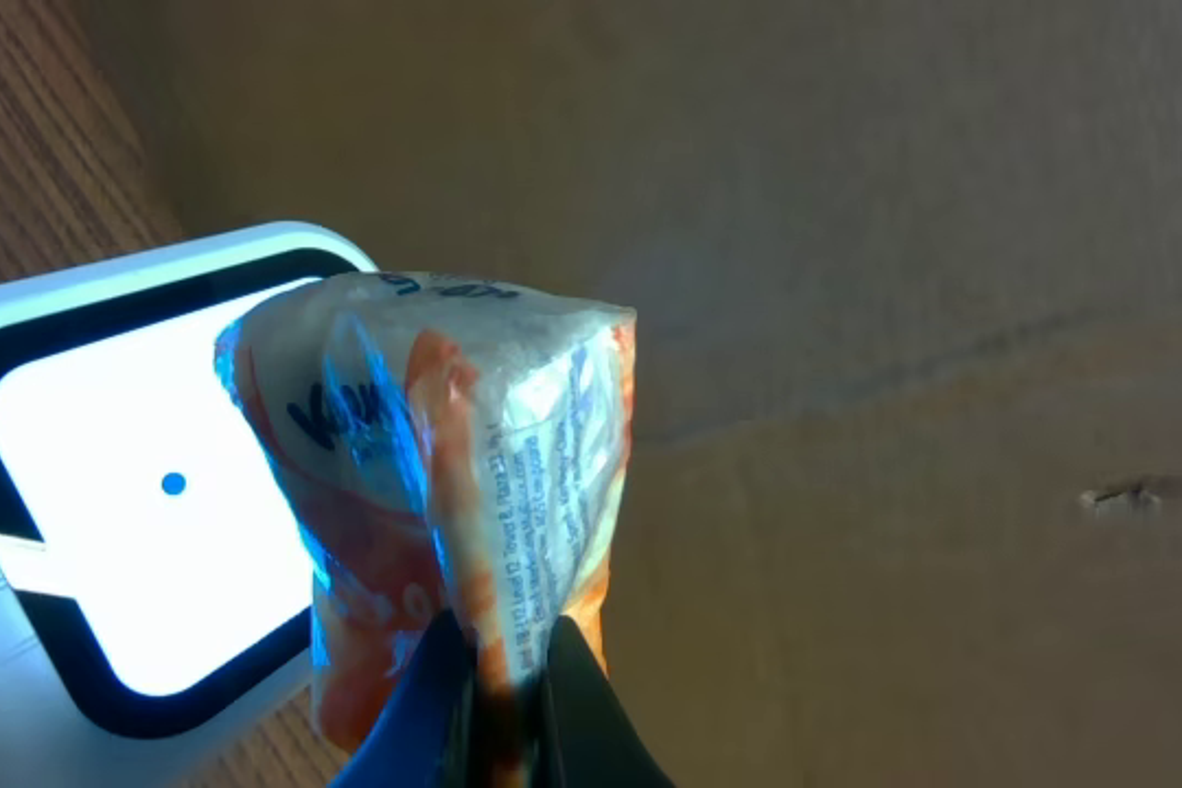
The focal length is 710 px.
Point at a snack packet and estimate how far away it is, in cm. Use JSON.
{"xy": [432, 390], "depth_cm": 7.4}
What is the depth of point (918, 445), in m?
0.182
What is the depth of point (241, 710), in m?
0.121
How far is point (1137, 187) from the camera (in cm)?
15.1
